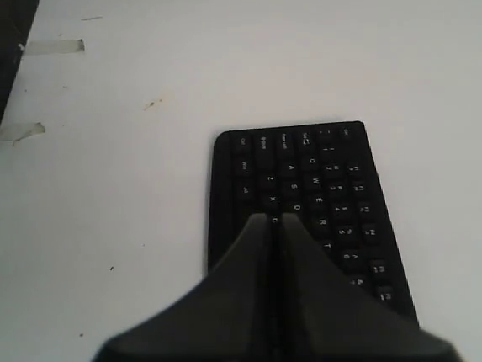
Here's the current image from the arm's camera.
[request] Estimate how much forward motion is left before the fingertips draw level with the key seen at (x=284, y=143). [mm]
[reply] 245 millimeters.
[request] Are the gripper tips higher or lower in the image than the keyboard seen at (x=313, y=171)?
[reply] Lower.
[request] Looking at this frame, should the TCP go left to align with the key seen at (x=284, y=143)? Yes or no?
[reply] No.
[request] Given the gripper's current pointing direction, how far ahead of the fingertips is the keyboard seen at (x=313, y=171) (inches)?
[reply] 8.8 inches.
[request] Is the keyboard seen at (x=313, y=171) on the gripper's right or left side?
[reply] Right.
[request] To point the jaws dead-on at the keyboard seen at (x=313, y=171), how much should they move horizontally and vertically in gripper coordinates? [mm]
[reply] Right by 39 millimeters and down by 68 millimeters.
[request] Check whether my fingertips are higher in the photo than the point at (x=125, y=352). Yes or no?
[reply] Yes.
